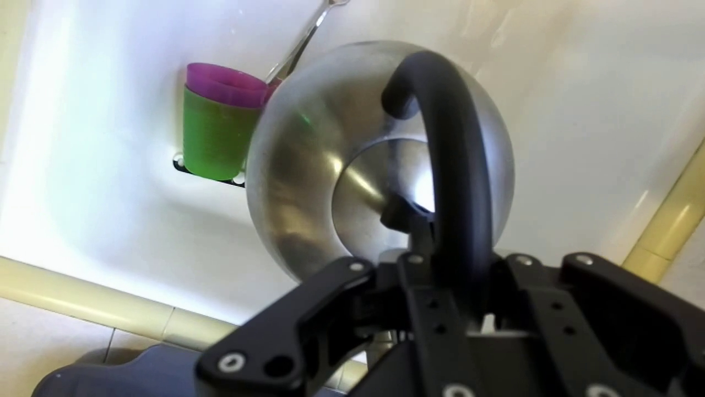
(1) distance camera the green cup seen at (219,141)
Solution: 386 millimetres
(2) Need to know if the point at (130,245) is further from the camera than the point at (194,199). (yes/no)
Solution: no
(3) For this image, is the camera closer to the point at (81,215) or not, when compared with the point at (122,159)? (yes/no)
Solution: yes
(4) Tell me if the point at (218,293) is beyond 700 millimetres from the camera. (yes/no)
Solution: no
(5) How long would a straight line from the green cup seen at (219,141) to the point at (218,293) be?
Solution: 142 millimetres
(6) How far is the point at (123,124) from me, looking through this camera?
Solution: 386 millimetres
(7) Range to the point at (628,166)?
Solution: 369 millimetres
